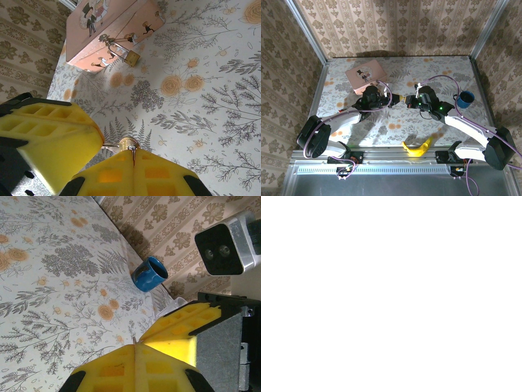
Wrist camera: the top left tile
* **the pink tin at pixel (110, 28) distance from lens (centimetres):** 31.8
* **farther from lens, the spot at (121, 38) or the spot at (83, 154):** spot at (121, 38)
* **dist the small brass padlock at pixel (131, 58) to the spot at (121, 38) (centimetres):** 4.9
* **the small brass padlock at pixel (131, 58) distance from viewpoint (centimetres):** 34.4
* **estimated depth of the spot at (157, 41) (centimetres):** 33.8
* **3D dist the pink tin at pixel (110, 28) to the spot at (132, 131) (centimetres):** 20.9
